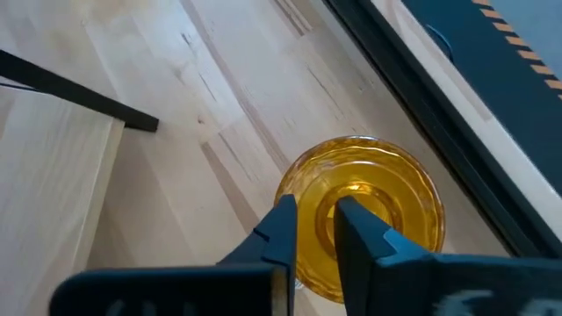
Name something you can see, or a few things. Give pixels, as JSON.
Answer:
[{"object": "amber vase", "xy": [406, 198]}]

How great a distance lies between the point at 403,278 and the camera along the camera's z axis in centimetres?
5.0

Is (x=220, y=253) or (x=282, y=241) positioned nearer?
(x=282, y=241)

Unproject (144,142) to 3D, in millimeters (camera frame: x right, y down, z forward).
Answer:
(-101, -11, 202)

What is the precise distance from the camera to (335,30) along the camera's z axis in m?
0.18

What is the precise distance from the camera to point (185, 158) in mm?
196

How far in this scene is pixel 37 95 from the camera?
0.547 ft

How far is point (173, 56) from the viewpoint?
0.664 feet

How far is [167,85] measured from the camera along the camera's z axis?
20.2 cm

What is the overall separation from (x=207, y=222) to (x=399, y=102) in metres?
0.14

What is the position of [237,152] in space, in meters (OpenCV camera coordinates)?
(-0.032, -0.004, 0.190)

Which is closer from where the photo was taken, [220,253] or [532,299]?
[532,299]

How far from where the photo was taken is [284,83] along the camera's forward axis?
0.615 feet

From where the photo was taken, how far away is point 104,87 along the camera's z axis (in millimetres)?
210

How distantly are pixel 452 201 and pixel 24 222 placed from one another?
24.8 centimetres

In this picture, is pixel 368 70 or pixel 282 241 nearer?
pixel 282 241

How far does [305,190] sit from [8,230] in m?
0.18

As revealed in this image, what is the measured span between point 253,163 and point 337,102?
0.07 meters
